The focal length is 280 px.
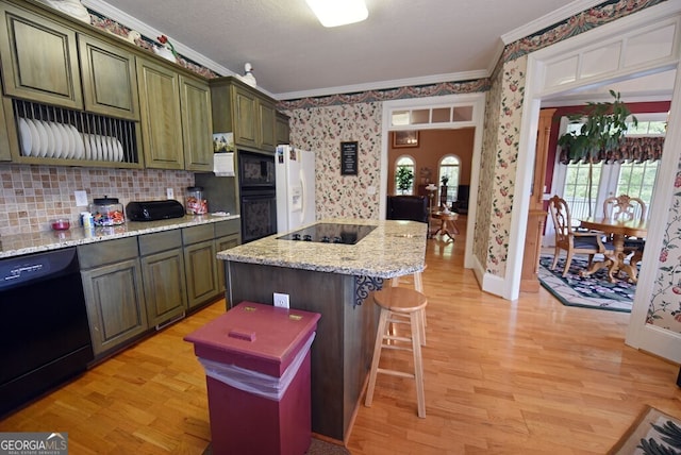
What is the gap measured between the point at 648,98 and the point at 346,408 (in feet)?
20.9

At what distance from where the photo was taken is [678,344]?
1910 millimetres

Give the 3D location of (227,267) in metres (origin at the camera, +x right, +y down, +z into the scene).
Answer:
(-0.58, 0.20, 1.41)

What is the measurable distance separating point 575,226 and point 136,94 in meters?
6.15

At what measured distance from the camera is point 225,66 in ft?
11.3

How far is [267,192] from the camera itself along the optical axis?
346 centimetres

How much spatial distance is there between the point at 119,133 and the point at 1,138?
30.4 inches

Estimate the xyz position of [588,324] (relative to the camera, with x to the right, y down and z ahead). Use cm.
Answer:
(220, 86, 246)

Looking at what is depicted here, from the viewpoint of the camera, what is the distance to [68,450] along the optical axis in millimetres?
1311

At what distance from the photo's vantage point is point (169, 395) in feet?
5.38

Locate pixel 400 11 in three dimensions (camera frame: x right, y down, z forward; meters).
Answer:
(0.50, -1.79, 2.29)

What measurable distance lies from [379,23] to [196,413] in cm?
321

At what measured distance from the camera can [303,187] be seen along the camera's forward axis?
403 centimetres

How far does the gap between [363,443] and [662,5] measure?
10.6 feet

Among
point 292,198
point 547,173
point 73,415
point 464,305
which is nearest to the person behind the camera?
point 73,415

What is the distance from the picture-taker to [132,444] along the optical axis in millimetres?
1341

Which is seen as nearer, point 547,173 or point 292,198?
point 292,198

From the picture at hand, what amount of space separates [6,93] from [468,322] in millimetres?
3534

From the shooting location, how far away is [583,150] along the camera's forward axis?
4.30 meters

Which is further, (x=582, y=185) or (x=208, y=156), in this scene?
(x=582, y=185)

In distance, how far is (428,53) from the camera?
10.0 feet

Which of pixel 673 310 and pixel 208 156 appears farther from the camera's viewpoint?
pixel 208 156

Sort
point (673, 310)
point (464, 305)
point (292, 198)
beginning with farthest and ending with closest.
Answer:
point (292, 198)
point (464, 305)
point (673, 310)
